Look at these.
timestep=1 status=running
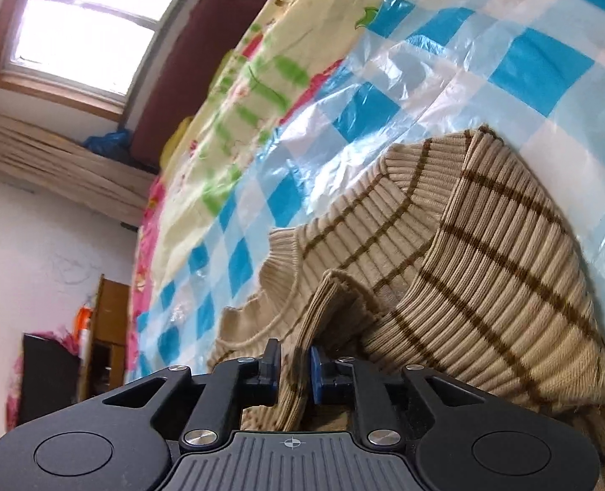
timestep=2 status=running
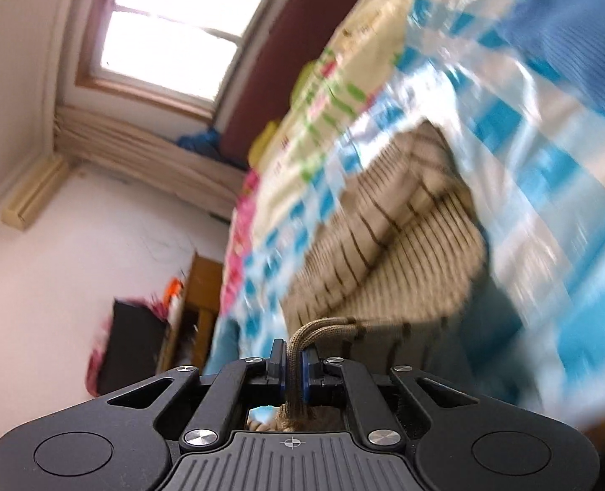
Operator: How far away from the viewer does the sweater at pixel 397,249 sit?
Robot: That's 34.4 centimeters.
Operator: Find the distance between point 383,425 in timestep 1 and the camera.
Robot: 5.7 centimeters from the camera.
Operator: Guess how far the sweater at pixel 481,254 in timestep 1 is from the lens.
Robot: Depth: 11.9 centimeters.
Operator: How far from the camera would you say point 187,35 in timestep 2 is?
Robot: It's about 201.4 centimeters away.
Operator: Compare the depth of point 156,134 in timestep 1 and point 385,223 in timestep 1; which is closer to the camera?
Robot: Point 385,223 in timestep 1, I think.
